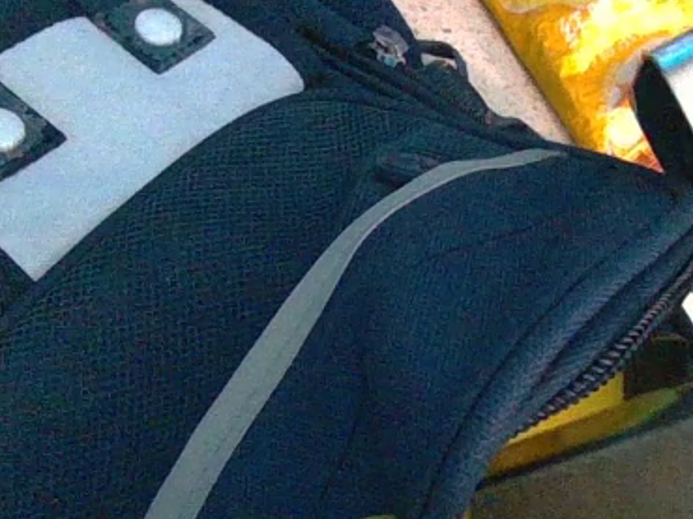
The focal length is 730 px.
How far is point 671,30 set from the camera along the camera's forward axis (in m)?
0.38

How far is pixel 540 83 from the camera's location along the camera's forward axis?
1.247 feet

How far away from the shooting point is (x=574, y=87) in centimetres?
37.0

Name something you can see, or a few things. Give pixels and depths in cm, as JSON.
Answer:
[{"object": "yellow snack packet", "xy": [609, 6], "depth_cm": 37.3}]

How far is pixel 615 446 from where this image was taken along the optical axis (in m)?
0.09

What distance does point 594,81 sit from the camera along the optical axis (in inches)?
14.56

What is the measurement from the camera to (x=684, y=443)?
8.8 centimetres

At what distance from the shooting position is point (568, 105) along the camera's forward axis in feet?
1.22

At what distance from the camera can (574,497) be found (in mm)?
92
